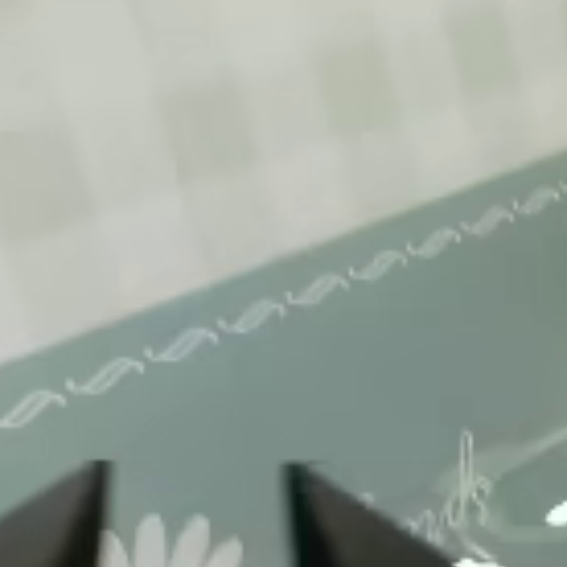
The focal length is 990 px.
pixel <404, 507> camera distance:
44 centimeters.
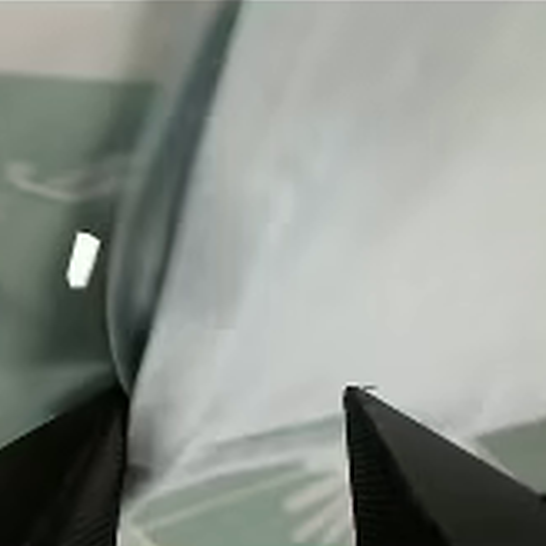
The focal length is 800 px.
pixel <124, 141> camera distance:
13 centimeters.
